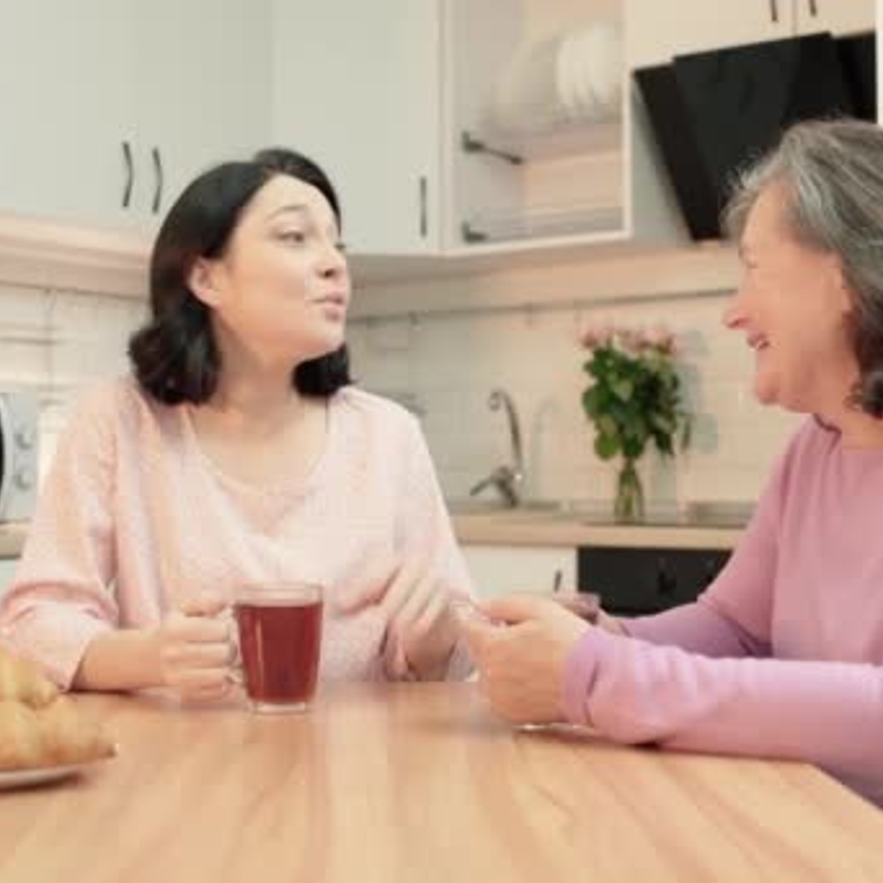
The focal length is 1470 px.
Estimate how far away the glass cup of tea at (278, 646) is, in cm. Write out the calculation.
Endpoints: (277, 584), (277, 710)
Physical size: about 11.0 cm
Size in the image = 710 - 584 = 126 px
Depth = focal length * physical size / size in the image = 1470 * 11.0 / 126 = 128.3 cm
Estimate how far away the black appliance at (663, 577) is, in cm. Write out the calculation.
Endpoints: (576, 556), (728, 560)
Physical size: about 30.7 cm
Size in the image = sqrt((728 - 576)^2 + (560 - 556)^2) = 152 px
Depth = focal length * physical size / size in the image = 1470 * 30.7 / 152 = 296.9 cm
